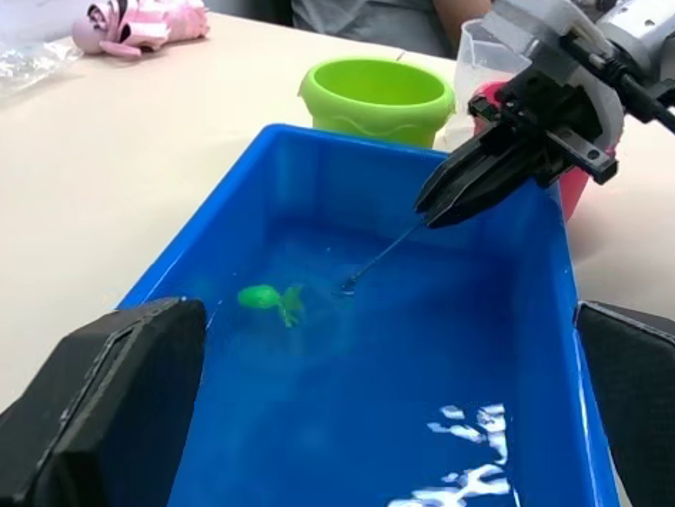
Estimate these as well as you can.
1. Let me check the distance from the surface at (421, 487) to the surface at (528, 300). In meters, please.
0.122
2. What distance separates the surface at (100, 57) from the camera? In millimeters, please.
745
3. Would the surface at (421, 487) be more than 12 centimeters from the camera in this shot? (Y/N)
Y
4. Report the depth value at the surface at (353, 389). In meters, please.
0.278
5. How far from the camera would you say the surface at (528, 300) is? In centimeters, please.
30.2
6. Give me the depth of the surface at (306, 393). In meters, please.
0.274
